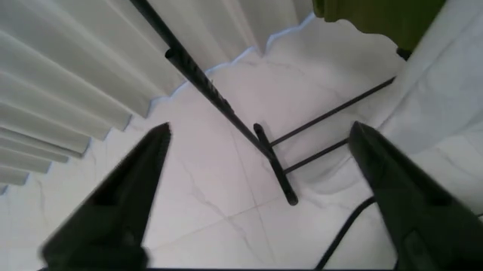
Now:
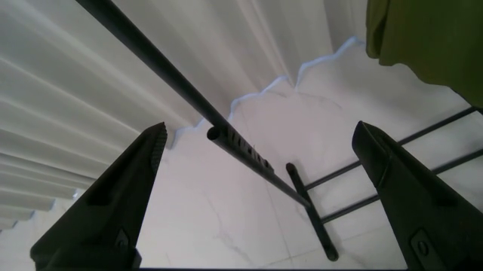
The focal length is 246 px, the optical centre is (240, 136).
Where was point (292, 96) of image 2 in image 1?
[260, 65]
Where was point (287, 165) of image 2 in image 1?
[255, 125]
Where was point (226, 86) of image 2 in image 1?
[198, 56]
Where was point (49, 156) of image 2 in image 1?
[22, 123]
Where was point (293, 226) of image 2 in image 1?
[259, 178]
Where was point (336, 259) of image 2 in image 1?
[296, 203]
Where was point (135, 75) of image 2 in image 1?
[108, 39]
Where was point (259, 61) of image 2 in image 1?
[229, 30]
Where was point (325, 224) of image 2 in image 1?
[287, 174]
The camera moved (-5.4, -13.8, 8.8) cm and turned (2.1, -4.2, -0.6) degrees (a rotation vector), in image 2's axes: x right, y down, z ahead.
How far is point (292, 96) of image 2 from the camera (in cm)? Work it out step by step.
Match in image 1: (260, 65)
Lens distortion: small
Without the rotation = (260, 65) rotated by (-2.1, 4.2, 0.6) degrees = (279, 74)
Shift in y = 74 − 96 = -22 px
Pixels from centre = 74 − 136 = -62 px
Depth = (focal length × move down − pixels from centre × move ahead) / shift = (246 × (-13.8) − (-62) × 8.8) / (-22) = (-3394.8 − (-545.6)) / (-22) = -2849.2 / (-22) = 129.5 cm
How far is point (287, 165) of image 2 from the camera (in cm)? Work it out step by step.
Match in image 1: (255, 125)
Lens distortion: small
Without the rotation = (255, 125) rotated by (-2.1, 4.2, 0.6) degrees = (273, 134)
Shift in y = 134 − 165 = -31 px
Pixels from centre = 134 − 136 = -2 px
Depth = (focal length × move down − pixels from centre × move ahead) / shift = (246 × (-13.8) − (-2) × 8.8) / (-31) = (-3394.8 − (-17.6)) / (-31) = -3377.2 / (-31) = 108.9 cm
